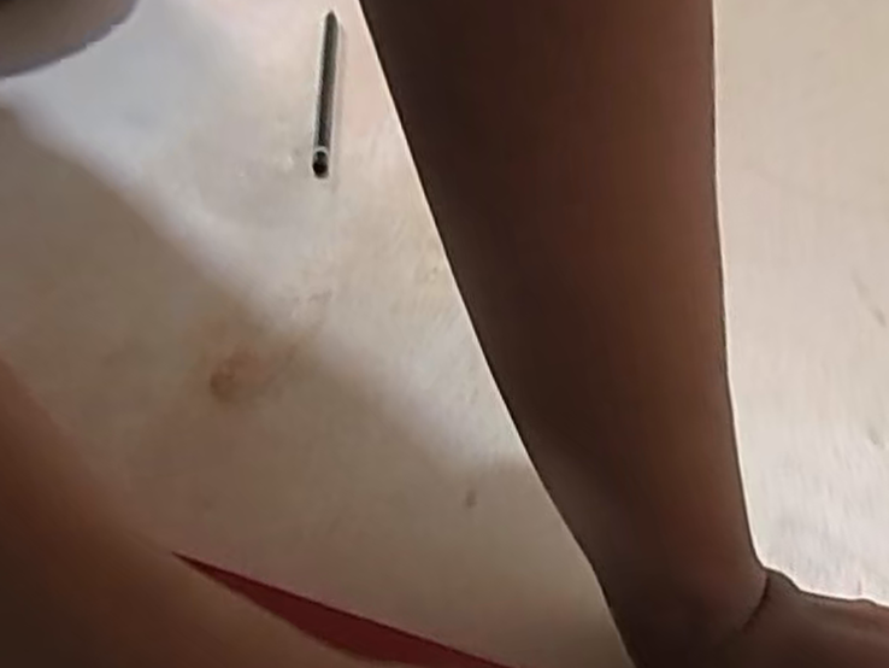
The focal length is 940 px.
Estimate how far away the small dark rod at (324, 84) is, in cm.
51.6
